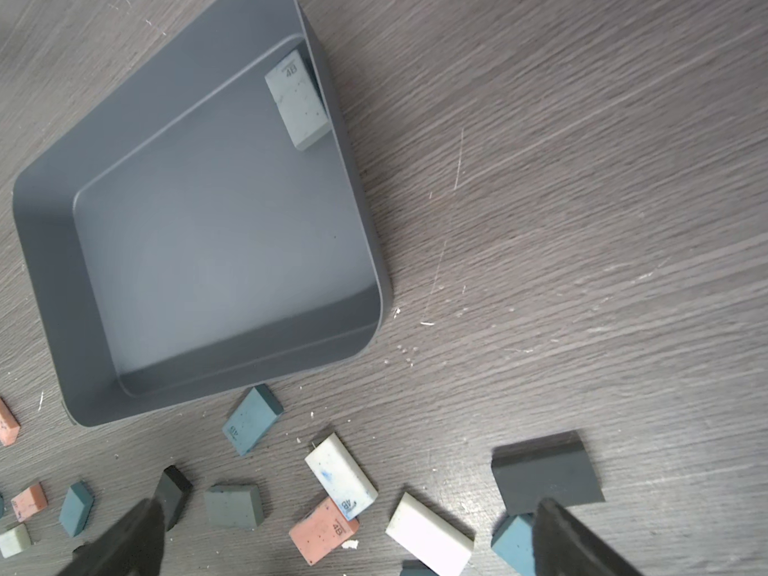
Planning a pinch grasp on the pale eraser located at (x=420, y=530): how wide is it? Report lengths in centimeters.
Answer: 2.7 cm
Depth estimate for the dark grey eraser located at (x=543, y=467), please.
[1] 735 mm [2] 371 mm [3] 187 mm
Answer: [3] 187 mm
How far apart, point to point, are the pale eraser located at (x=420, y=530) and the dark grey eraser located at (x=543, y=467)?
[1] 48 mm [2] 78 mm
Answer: [2] 78 mm
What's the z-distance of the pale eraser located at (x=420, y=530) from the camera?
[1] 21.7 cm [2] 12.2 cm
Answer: [1] 21.7 cm
